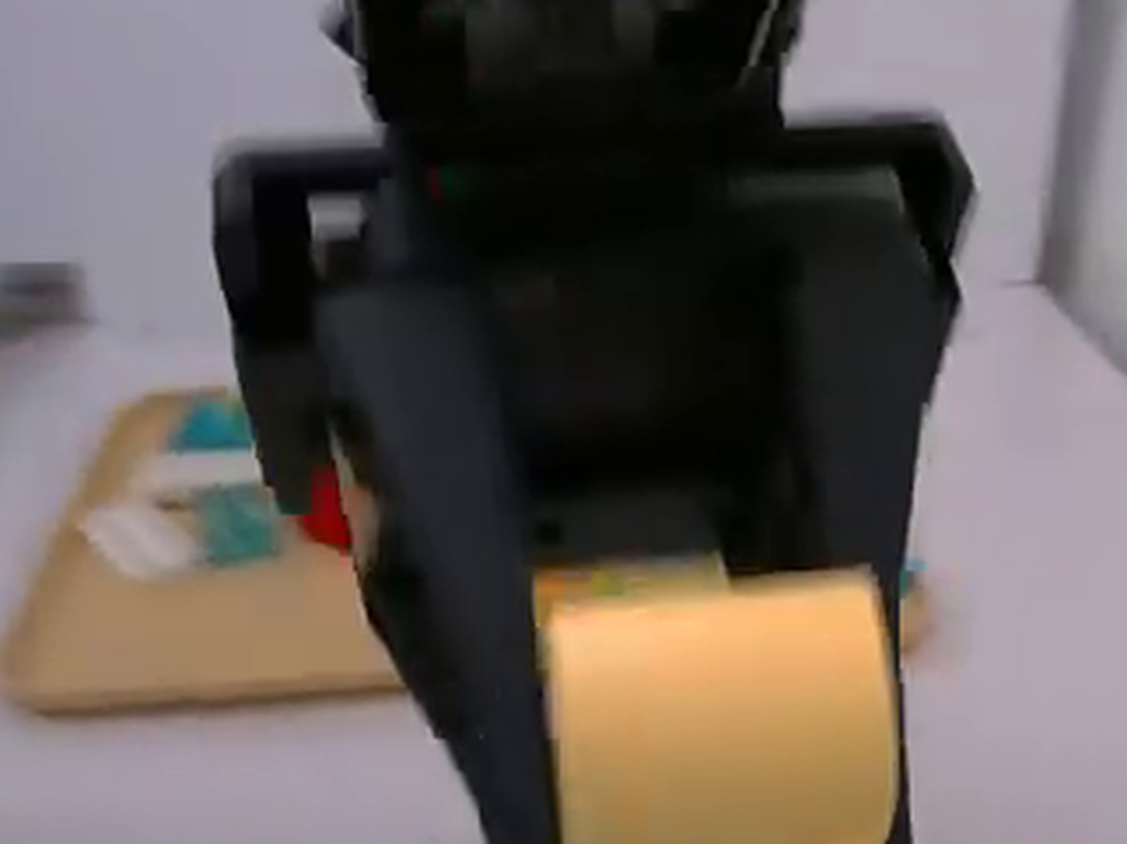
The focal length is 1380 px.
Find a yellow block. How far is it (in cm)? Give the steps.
Position in the image: (722, 772)
Opposite edges: (563, 799), (898, 772)
Size in the image = √((898 - 563)² + (799 - 772)²) = 336 px
Physical size ≈ 3.1 cm
Depth = focal length × physical size / size in the image = 1380 × 3.1 / 336 = 12.7 cm
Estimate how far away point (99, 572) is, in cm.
59.7
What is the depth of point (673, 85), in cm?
15.4
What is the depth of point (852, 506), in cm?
15.7
